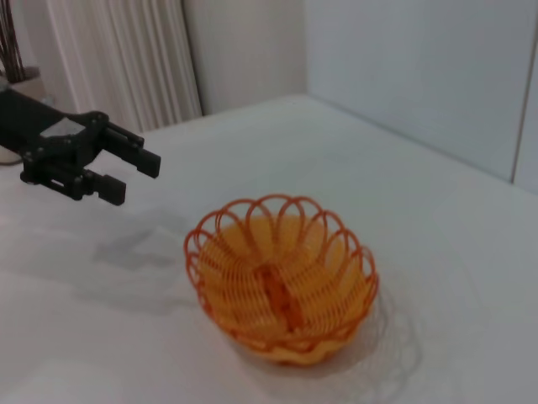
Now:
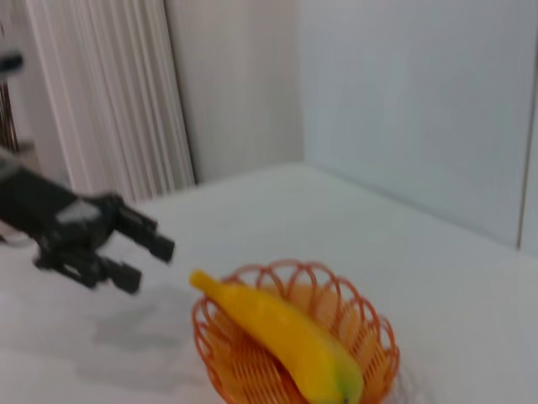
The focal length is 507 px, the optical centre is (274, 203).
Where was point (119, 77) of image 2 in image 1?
[124, 4]
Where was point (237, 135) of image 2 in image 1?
[244, 68]
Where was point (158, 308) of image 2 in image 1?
[154, 233]
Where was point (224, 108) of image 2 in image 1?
[230, 40]
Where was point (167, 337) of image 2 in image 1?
[162, 260]
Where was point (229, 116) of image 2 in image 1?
[235, 48]
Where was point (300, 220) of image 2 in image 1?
[298, 154]
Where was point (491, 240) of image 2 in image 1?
[486, 176]
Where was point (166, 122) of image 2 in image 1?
[172, 53]
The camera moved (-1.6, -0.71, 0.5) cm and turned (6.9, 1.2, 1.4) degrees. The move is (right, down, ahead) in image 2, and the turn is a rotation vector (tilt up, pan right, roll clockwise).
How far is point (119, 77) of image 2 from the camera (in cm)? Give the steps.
Match in image 1: (124, 4)
Lens distortion: small
Corrected for the turn = (124, 4) rotated by (-6.9, -1.2, -1.4) degrees = (114, 74)
Disparity in x = 114 - 119 = -5 px, too small to triangulate
Depth: about 158.0 cm
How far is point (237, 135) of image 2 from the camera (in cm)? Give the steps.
Match in image 1: (244, 68)
Lens distortion: small
Corrected for the turn = (244, 68) rotated by (-6.9, -1.2, -1.4) degrees = (232, 132)
Disparity in x = 232 - 237 = -5 px, too small to triangulate
Depth: about 137.5 cm
